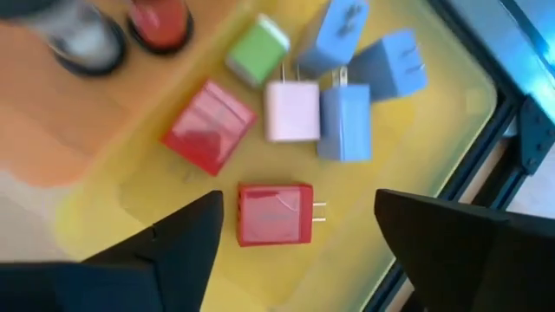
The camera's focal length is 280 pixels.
### Estimate the camera's range to the spot at (x=143, y=109). Measure in centimeters. Tell me briefly.
The depth is 21.0 centimeters.

### Find the distance between the yellow tray @ (x=451, y=113) and the camera. Measure in centimeters. Tell me briefly.
It's about 28.3 centimeters away.

### Relative to the camera, is the spot at (x=166, y=282) farther off than the spot at (x=227, y=96)?
nope

### Please tell me the depth of the spot at (x=515, y=188) as seen from the camera. Measure in centimeters. Tell me briefly.
Maybe 28.9 centimeters.

### Judging from the image, how far is the red block @ (x=273, y=213) from the yellow tray @ (x=451, y=113), in centimeters? Tell me briefly.
It comes to 21.2 centimeters.

